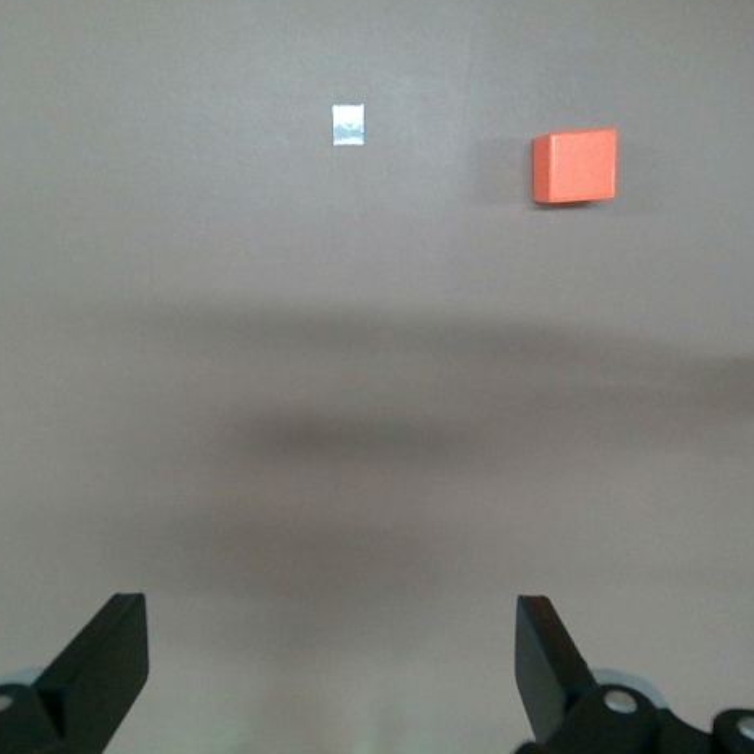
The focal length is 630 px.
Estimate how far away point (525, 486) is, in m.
0.580
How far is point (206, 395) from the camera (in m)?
0.550
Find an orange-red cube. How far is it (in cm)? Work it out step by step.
Location: (573, 162)
Edges: (535, 167), (615, 164)
Size in the image = sqrt((615 - 535)**2 + (167 - 164)**2) = 80 px
Actual size ~ 5.8 cm
Distance from the camera = focal length * actual size / size in the image = 630 * 5.8 / 80 = 45.7 cm
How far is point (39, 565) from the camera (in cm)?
59.3
